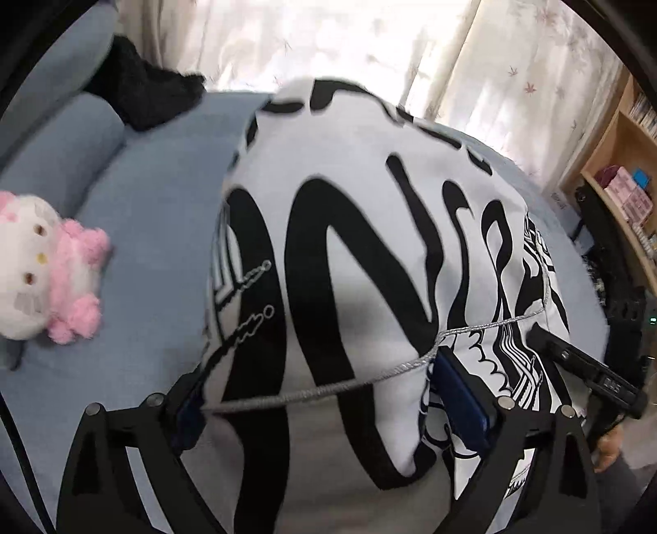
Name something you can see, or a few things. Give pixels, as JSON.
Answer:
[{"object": "blue bed", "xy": [156, 214]}, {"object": "wooden bookshelf", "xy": [624, 145]}, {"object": "black garment", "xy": [152, 95]}]

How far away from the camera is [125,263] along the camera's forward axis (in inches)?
10.84

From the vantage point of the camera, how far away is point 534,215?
0.592 m

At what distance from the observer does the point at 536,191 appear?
71.4 cm

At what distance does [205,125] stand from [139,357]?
571 millimetres

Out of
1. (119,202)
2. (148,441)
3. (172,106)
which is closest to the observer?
(148,441)

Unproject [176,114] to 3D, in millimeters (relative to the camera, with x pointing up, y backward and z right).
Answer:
(462, -511, -424)

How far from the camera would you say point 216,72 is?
612 mm

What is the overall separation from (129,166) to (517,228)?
657mm

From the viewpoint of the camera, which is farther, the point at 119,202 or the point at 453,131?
the point at 453,131

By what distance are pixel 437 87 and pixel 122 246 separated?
0.992 metres

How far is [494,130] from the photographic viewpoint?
733 mm

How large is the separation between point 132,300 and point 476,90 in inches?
43.83

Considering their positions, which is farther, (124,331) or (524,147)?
(524,147)

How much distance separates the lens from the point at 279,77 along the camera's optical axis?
652mm

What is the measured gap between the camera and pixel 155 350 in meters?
0.232

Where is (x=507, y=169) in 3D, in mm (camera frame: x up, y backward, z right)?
(434, -747, 709)

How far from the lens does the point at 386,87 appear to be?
26.35 inches
